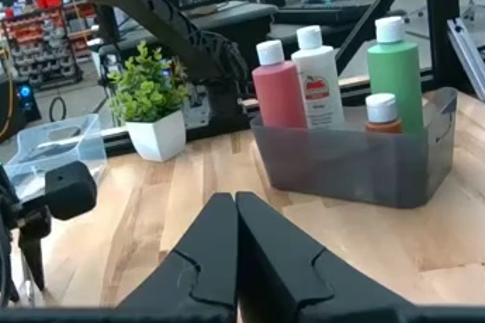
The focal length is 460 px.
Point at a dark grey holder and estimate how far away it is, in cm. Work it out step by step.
Pixel: (349, 163)
Edges: (267, 172), (453, 144)
Size in the image = sqrt((453 - 267)**2 + (172 - 144)**2) = 188 px
True size ~ 19.7 cm
Depth = focal length * true size / size in the image = 460 * 19.7 / 188 = 48.2 cm
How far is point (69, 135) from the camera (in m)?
0.77
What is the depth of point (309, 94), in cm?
53.9
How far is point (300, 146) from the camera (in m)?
0.49
